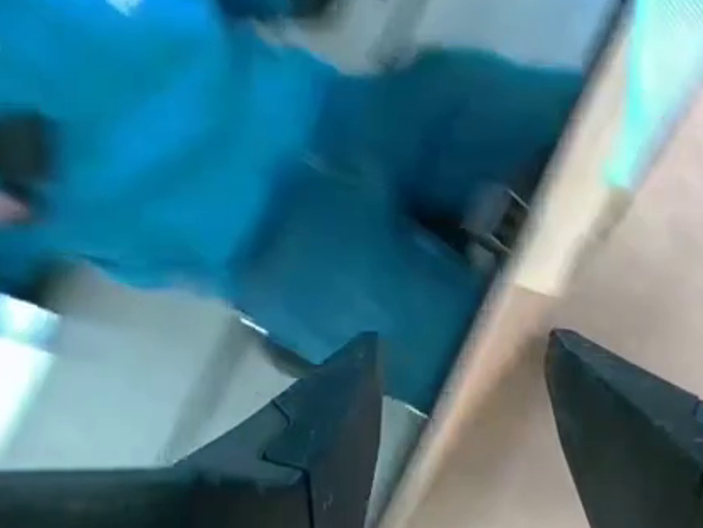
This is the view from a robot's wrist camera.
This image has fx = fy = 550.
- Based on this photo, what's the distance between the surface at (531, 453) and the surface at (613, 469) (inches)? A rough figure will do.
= 14
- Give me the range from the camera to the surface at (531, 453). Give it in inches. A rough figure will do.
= 15
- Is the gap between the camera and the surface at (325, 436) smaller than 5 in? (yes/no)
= yes
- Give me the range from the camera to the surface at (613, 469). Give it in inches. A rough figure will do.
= 3
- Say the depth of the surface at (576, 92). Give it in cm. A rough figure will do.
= 49
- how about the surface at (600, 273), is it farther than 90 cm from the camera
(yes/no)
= no
